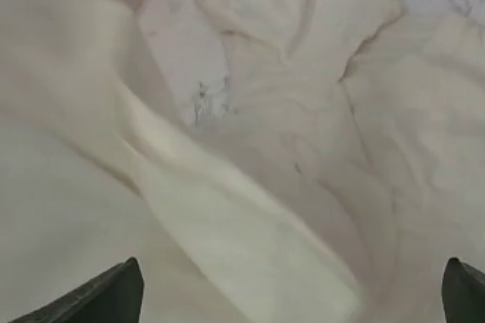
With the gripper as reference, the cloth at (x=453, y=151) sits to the right.
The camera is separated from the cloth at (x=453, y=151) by 419 millimeters.
